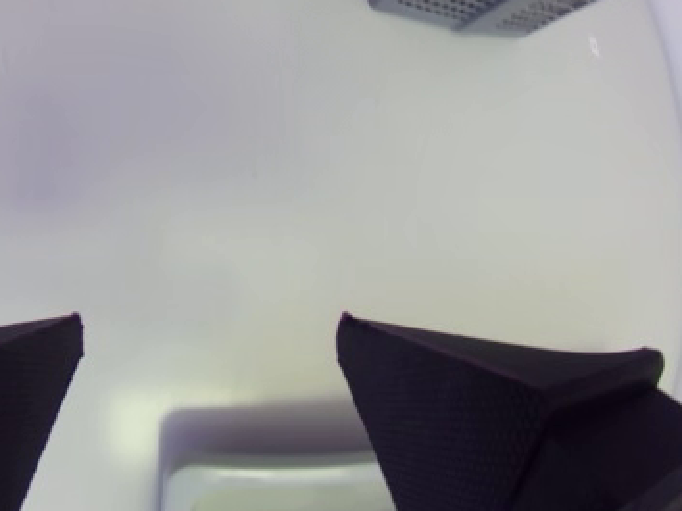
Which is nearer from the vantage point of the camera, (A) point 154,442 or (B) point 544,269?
(A) point 154,442

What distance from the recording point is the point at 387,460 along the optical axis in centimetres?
8.8

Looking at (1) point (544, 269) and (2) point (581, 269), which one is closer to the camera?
(1) point (544, 269)

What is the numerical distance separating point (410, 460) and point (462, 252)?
19.1 cm

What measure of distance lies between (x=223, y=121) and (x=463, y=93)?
0.513 ft

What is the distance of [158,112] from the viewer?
180 mm

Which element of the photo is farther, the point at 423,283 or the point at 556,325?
the point at 556,325

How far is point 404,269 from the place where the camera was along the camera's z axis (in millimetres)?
239

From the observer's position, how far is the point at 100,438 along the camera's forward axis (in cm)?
17.2

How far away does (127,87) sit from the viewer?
0.567 feet

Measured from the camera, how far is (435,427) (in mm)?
73

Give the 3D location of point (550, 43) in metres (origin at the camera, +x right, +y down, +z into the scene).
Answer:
(0.191, -0.167, 0.311)

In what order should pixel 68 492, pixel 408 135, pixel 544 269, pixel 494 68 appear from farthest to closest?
pixel 544 269 > pixel 494 68 > pixel 408 135 > pixel 68 492

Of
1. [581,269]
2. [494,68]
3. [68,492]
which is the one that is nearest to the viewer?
[68,492]

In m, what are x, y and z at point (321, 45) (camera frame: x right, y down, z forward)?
(-0.005, -0.111, 0.216)

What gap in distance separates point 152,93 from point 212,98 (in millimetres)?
29

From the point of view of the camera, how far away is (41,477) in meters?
0.158

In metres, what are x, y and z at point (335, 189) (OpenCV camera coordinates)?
(-0.003, -0.033, 0.219)

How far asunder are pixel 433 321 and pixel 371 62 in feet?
0.490

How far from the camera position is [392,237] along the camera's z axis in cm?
23.5

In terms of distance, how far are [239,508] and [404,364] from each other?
0.577 feet

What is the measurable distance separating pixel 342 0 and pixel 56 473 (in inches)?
11.73

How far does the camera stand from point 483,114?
26.7 centimetres
